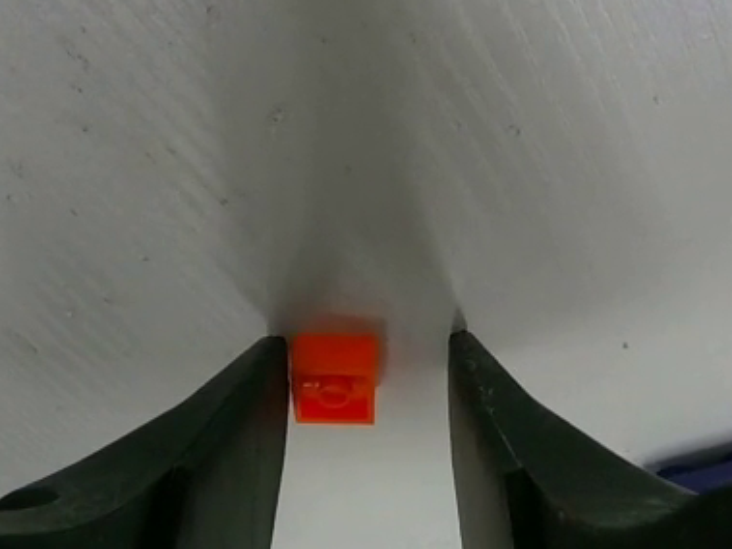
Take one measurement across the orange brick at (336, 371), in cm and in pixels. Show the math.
Physical span ≈ 1.8 cm
Opposite edges: (336, 329), (336, 424)
Span in the image = 424 - 329 = 95 px
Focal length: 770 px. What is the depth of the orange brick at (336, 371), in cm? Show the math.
Distance = focal length · physical span / span in the image = 770 · 1.8 / 95 = 14.6 cm
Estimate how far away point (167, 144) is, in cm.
12.3
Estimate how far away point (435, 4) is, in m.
0.11
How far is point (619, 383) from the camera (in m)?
0.16
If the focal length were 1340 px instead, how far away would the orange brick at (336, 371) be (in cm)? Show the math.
Distance = focal length · physical span / span in the image = 1340 · 1.8 / 95 = 25.4 cm
